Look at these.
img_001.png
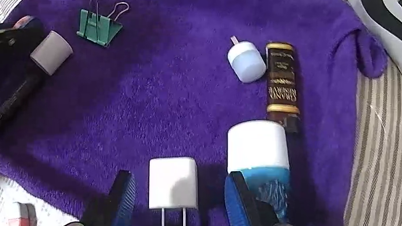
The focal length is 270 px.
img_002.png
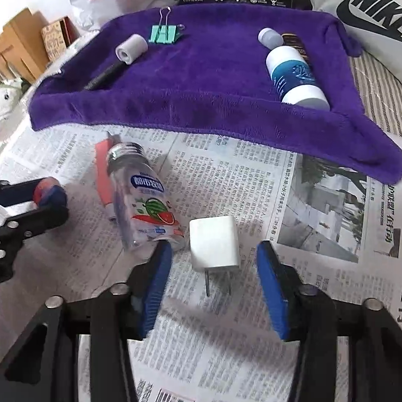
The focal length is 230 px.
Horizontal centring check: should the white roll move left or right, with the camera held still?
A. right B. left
A
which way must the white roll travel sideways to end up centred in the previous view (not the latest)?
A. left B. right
B
